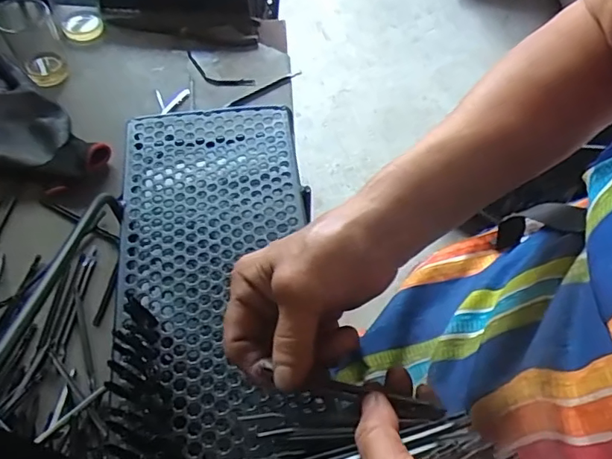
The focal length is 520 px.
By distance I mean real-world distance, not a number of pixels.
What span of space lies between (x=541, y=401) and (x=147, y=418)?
230 millimetres

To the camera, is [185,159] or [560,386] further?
[185,159]

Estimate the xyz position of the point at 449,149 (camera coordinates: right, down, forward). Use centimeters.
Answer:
(8.4, -4.7, 30.9)

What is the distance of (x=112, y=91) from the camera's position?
618 mm

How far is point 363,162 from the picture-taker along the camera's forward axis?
127.3cm

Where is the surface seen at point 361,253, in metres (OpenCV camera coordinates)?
(0.031, 0.013, 0.286)

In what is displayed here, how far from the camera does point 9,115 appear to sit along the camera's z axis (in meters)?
0.546

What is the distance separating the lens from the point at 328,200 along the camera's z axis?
1193 millimetres

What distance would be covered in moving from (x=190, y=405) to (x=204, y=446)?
0.089 ft

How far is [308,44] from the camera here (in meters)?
1.491

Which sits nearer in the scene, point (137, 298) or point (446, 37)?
point (137, 298)

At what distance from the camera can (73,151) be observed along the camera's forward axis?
0.536 m

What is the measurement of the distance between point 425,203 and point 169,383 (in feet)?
0.654

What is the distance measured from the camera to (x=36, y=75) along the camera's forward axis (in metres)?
0.593

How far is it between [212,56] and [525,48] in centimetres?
41.0

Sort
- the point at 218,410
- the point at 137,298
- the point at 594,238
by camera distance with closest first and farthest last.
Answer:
the point at 594,238 → the point at 218,410 → the point at 137,298

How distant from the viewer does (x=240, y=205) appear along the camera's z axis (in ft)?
1.386

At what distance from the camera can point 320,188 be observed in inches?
47.85

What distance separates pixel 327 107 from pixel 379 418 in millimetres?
1178

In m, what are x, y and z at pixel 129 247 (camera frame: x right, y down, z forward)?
(-0.134, 0.014, 0.398)

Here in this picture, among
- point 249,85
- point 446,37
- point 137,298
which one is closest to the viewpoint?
point 137,298

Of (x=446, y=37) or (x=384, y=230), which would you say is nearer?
(x=384, y=230)

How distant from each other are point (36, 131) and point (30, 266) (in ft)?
0.511
